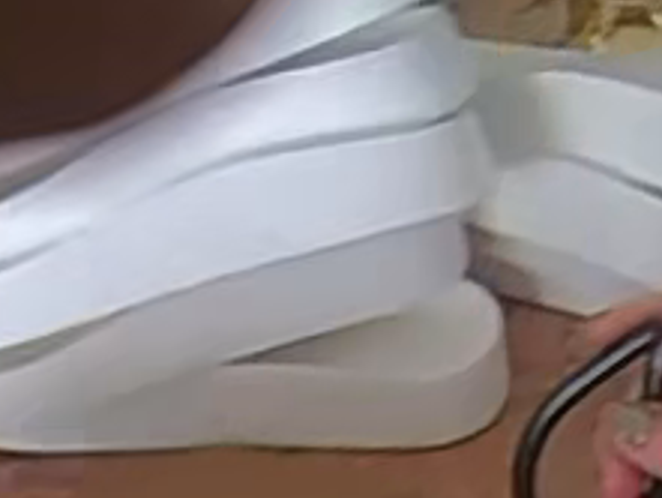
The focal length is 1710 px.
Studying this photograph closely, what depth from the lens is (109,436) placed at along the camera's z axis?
0.644m

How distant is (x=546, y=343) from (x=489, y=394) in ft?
0.190

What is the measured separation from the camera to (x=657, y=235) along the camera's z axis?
63.2 cm

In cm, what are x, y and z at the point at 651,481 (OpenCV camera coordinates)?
(10.0, 7.3, 53.7)

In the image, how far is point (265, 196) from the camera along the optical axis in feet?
1.919

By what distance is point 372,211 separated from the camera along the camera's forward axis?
59.6 cm

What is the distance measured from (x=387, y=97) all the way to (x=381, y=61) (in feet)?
0.045

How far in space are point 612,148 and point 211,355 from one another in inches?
6.65

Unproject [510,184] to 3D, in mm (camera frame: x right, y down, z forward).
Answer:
(69, -25, 659)

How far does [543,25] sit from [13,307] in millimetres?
431

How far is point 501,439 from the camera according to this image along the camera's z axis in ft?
2.077

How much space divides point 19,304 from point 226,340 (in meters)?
0.081

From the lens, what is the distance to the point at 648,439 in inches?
20.89

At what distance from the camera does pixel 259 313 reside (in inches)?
24.29

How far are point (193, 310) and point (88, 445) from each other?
0.082 m

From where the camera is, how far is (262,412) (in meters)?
0.641

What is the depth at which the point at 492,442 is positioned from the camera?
0.633m

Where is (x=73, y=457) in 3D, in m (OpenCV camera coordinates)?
(-0.098, 0.079, 0.655)
